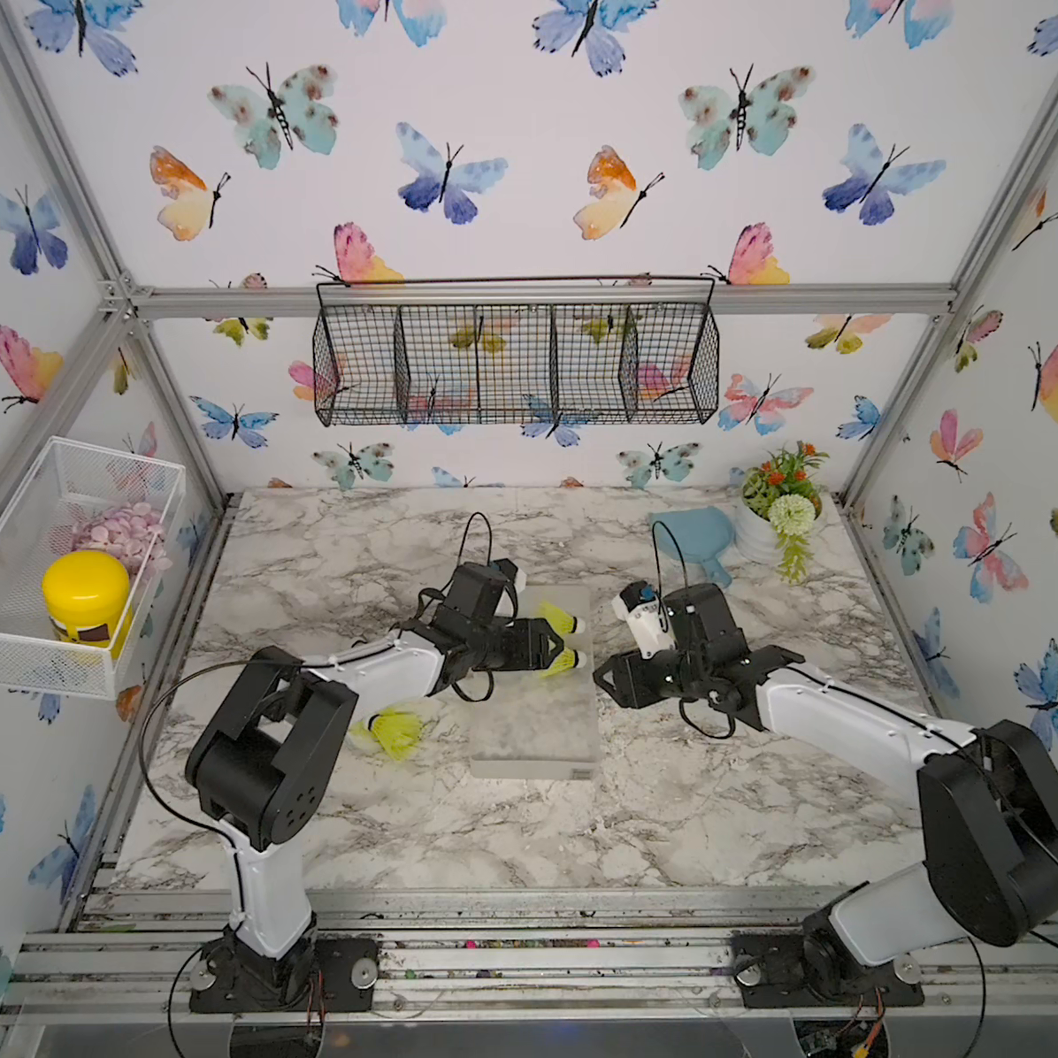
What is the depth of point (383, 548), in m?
1.167
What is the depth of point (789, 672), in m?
0.608
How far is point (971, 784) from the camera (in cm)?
45.0
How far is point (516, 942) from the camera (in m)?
0.782
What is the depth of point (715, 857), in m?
0.838
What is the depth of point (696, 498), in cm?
124.4
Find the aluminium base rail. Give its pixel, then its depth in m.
(463, 953), 0.781 m
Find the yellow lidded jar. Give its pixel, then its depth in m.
(87, 594), 0.641 m
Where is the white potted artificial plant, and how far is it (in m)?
(782, 499), 1.015 m
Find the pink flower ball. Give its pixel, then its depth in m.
(134, 533), 0.705 m
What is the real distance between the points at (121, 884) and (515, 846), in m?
0.485
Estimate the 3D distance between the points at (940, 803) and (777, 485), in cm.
67.1
